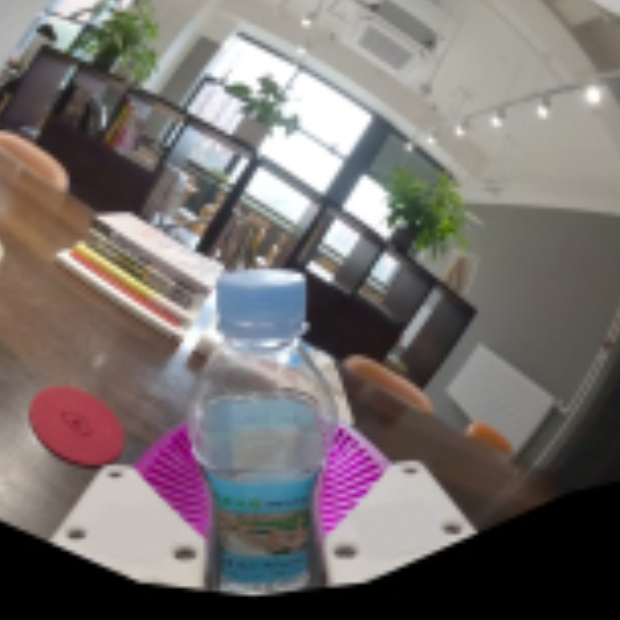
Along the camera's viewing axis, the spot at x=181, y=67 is 490 centimeters out.
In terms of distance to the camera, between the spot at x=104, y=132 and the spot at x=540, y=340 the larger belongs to the spot at x=540, y=340.
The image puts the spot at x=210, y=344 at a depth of 52 centimeters.
